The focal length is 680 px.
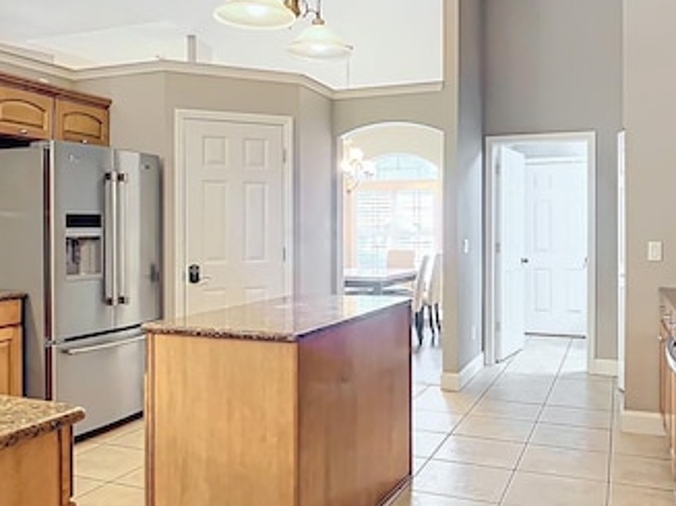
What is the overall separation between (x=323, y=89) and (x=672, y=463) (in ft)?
12.7

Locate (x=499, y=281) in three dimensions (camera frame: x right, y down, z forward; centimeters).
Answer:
(147, 25, 610)

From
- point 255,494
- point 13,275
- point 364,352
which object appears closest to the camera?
point 255,494

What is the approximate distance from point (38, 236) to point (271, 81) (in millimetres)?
2158

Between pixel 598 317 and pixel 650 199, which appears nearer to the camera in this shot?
pixel 650 199

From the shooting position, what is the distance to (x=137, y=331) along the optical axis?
14.9 ft

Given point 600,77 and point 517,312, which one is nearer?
point 600,77

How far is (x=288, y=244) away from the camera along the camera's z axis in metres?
5.39

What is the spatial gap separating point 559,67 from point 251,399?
4.56 metres

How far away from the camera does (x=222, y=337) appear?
2.46 metres

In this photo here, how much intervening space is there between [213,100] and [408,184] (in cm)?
636

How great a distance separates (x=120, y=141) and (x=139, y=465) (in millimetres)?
2418

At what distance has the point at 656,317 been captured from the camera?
13.6 feet

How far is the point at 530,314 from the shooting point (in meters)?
7.84

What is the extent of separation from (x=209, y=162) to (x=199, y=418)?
9.22 ft

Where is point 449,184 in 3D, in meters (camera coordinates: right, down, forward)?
(0.85, -0.53, 5.10)

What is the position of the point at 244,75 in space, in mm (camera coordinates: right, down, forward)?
(-704, -1363, 5123)

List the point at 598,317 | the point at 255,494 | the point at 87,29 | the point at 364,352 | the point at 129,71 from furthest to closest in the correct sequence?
the point at 87,29 > the point at 598,317 > the point at 129,71 > the point at 364,352 > the point at 255,494

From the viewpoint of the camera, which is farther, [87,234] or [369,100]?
[369,100]

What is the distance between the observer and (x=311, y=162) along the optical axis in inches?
221

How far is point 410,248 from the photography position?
10992mm

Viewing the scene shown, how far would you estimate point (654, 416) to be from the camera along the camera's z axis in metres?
4.12

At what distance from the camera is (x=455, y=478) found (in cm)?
345
